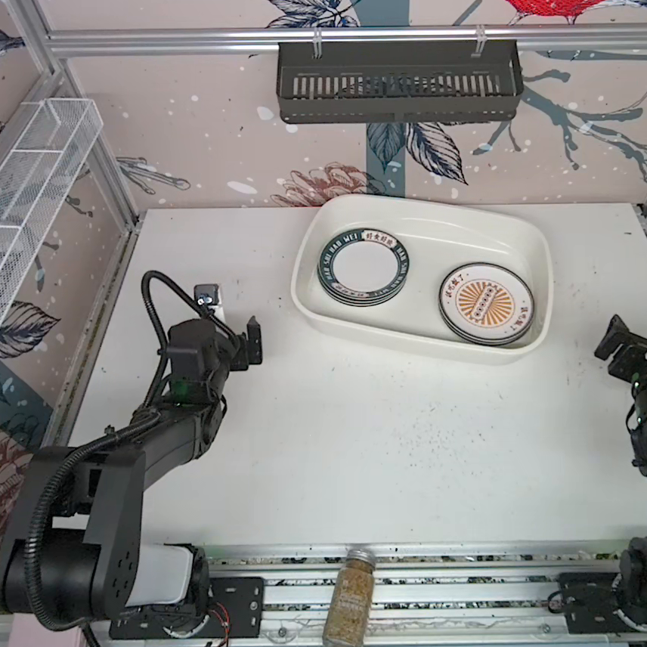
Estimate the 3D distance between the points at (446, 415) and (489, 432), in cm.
7.5
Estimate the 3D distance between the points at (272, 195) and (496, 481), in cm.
75.2
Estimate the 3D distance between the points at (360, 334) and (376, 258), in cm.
22.4
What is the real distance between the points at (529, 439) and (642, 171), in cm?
66.8
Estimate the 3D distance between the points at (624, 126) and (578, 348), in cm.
45.8
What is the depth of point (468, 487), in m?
0.858
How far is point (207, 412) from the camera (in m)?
0.690
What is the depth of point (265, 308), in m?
1.072
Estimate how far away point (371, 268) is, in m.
1.104
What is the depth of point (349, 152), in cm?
116.8
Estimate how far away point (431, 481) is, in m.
0.870
